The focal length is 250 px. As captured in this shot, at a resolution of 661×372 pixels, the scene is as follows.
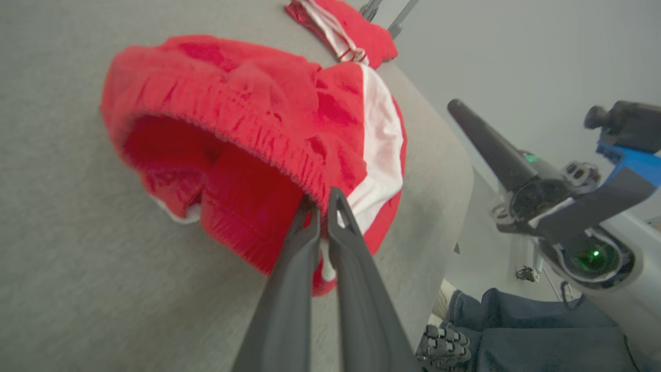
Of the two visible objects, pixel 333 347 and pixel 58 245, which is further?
pixel 333 347

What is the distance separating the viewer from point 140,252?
14.4 centimetres

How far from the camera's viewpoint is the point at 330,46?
1.243ft

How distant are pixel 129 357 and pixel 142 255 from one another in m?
0.052

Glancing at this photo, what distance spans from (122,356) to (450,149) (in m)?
0.495

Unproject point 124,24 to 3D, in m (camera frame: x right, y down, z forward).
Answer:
(-0.191, -0.141, 0.225)

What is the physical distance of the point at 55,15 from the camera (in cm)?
19.6

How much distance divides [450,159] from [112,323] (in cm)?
46.8

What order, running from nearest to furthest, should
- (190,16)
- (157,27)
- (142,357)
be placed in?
(142,357) < (157,27) < (190,16)

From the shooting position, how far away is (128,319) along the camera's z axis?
129 millimetres

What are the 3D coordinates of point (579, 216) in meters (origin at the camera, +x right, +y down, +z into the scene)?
(0.177, 0.028, 0.173)

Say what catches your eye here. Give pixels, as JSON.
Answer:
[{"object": "gathered waistband", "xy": [289, 166]}]

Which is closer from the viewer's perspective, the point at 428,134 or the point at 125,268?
the point at 125,268

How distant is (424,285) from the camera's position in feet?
0.882

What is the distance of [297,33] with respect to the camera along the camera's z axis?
1.232 ft

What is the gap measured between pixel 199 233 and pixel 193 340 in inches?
2.43

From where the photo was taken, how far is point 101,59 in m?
0.194

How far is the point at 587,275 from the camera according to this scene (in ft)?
0.579
